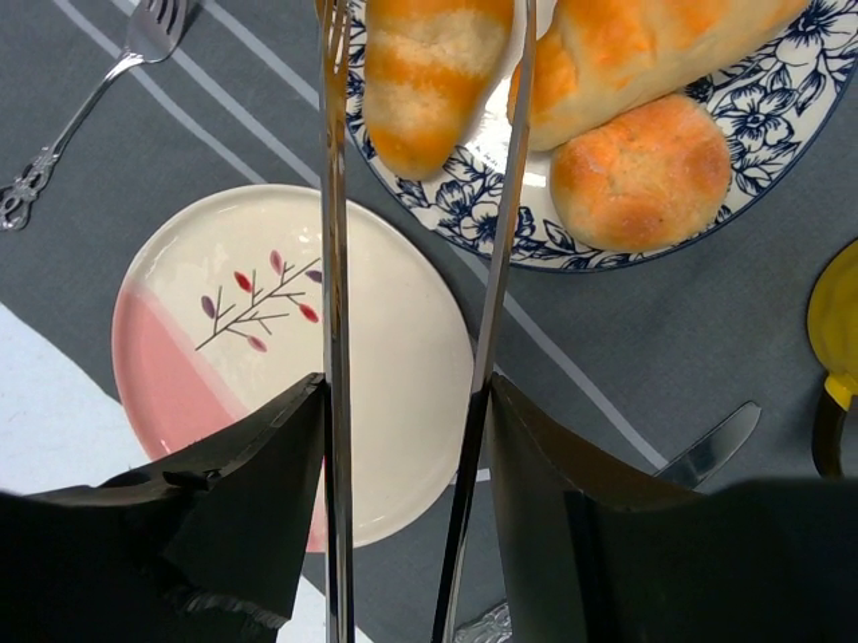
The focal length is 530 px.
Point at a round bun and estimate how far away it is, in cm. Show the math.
Position in the image: (641, 181)
Endpoints: (613, 119), (675, 242)
Span in pixels = √((675 − 613)² + (242 − 119)²) = 138 px
True span ≈ 5.4 cm
Distance = focal length × true span / span in pixels = 530 × 5.4 / 138 = 20.7 cm
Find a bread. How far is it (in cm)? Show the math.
Position in the image: (433, 50)
Endpoints: (365, 86), (486, 90)
Span in pixels = √((486 − 365)² + (90 − 86)²) = 121 px
True span ≈ 5.0 cm
Distance = focal length × true span / span in pixels = 530 × 5.0 / 121 = 21.9 cm
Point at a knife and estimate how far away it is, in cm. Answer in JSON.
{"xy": [716, 448], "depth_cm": 26.3}
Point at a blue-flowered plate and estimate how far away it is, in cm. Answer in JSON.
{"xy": [772, 101], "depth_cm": 21.6}
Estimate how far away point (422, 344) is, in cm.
27.4
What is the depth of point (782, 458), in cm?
26.0
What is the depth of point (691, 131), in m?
0.197
